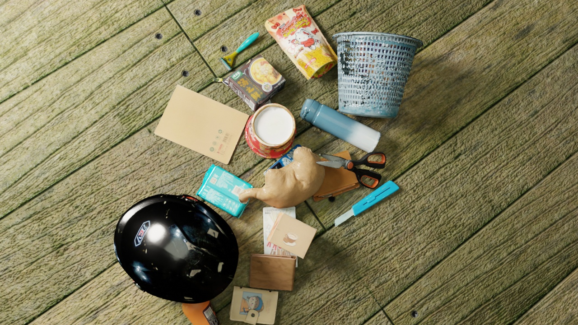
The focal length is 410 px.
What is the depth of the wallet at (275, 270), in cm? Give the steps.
Opposite edges: (249, 272), (294, 272)
True size parallel to the image plane ≈ 11.2 cm
Size in pixels = 294 - 249 = 45 px
Depth = focal length * true size / size in pixels = 410 * 11.2 / 45 = 102.0 cm
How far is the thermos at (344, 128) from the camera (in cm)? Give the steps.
Opposite edges: (302, 106), (377, 144)
True size parallel to the image plane ≈ 22.4 cm
Size in pixels = sqrt((377 - 302)^2 + (144 - 106)^2) = 84 px
Depth = focal length * true size / size in pixels = 410 * 22.4 / 84 = 109.3 cm
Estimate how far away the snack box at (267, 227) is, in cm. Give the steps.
Opposite edges: (279, 208), (279, 256)
True size parallel to the image plane ≈ 12.3 cm
Size in pixels = 256 - 208 = 48 px
Depth = focal length * true size / size in pixels = 410 * 12.3 / 48 = 105.1 cm
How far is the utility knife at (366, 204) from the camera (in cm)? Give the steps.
Opposite edges: (334, 221), (395, 183)
True size parallel to the image plane ≈ 19.3 cm
Size in pixels = sqrt((395 - 334)^2 + (221 - 183)^2) = 72 px
Depth = focal length * true size / size in pixels = 410 * 19.3 / 72 = 109.9 cm
